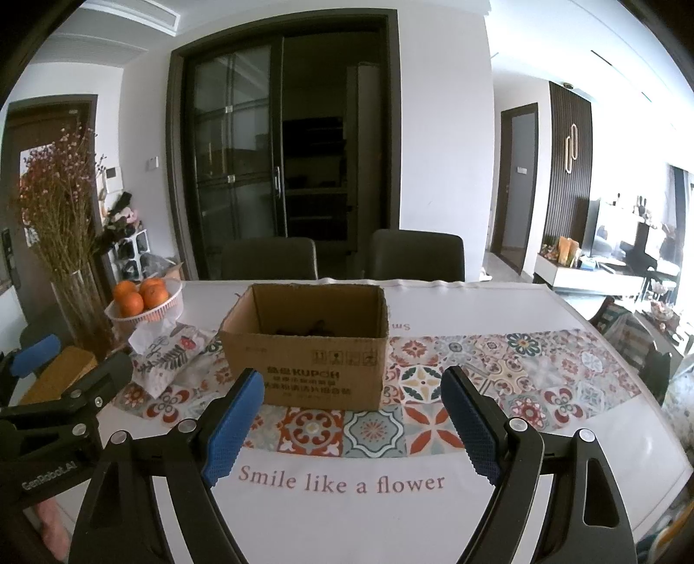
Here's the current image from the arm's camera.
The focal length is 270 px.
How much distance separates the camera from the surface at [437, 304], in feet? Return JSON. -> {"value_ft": 2.3}
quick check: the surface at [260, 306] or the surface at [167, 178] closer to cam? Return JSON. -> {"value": "surface at [260, 306]"}
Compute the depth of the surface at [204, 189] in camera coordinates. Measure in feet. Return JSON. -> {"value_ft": 5.2}
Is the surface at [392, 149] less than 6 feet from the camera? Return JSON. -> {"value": true}
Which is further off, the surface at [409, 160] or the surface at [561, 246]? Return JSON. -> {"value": "surface at [561, 246]"}
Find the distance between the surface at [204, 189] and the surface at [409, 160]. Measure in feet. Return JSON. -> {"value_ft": 4.6}
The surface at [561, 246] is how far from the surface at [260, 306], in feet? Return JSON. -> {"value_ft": 9.2}
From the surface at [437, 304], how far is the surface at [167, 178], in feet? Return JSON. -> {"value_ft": 6.3}
